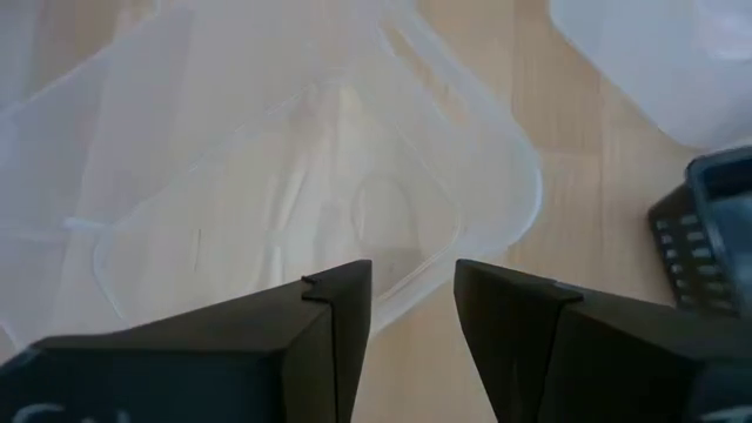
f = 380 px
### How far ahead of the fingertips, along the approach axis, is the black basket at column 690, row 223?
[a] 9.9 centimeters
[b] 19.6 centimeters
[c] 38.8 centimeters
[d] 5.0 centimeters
[d]

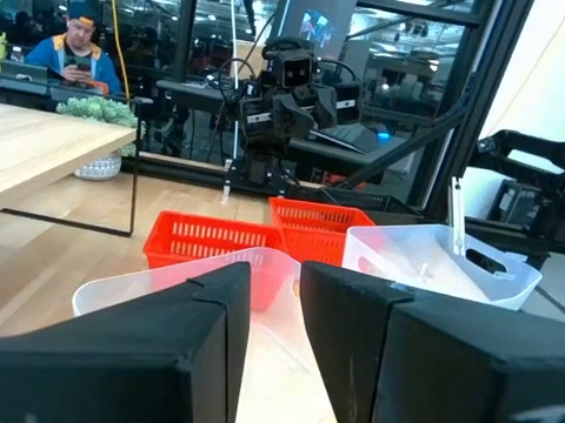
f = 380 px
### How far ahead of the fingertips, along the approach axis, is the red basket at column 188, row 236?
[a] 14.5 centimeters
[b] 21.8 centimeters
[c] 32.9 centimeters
[c]

